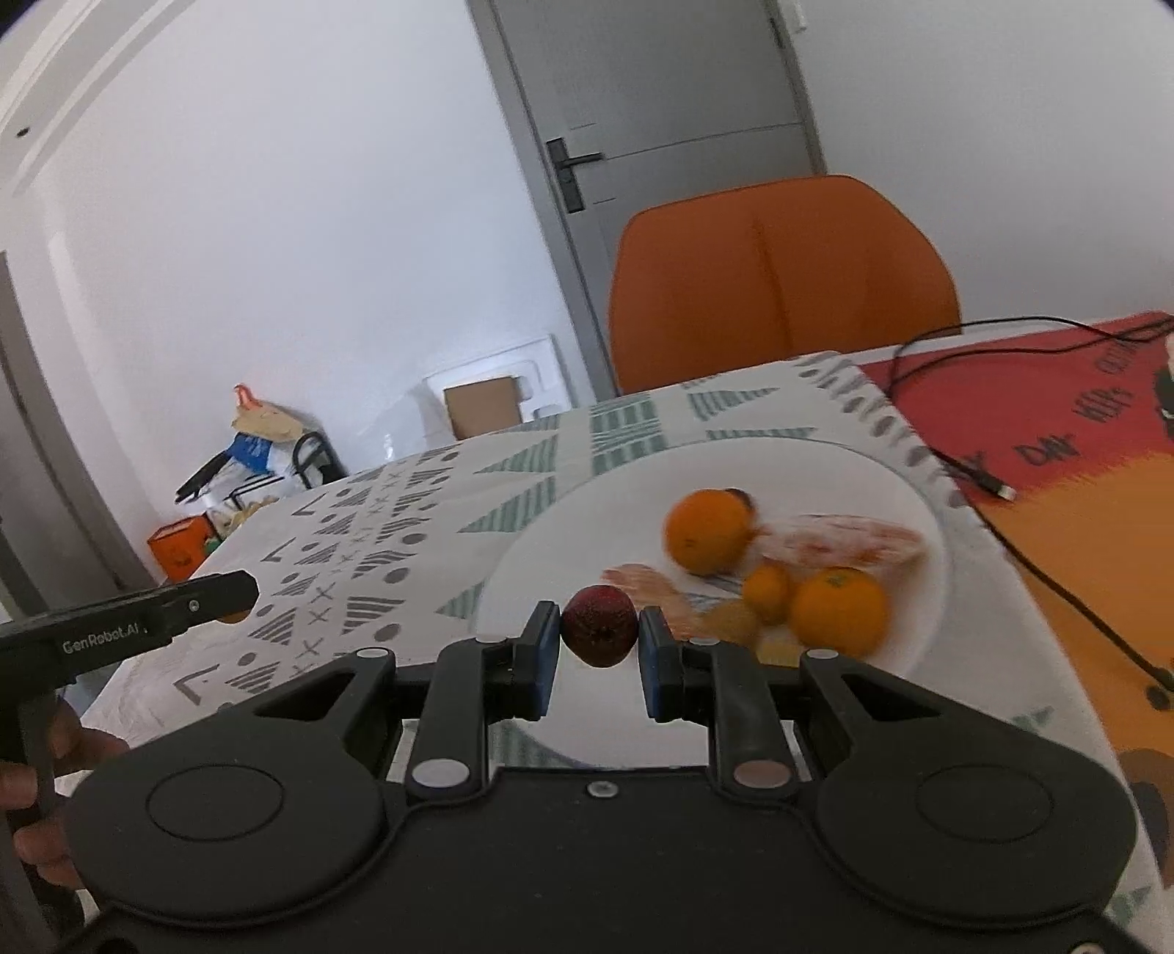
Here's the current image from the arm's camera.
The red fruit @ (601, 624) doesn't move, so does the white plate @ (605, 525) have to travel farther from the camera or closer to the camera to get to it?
Closer
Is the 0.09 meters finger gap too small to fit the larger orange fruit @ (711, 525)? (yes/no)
No
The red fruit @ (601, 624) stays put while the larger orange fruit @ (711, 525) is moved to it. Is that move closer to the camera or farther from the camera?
Closer
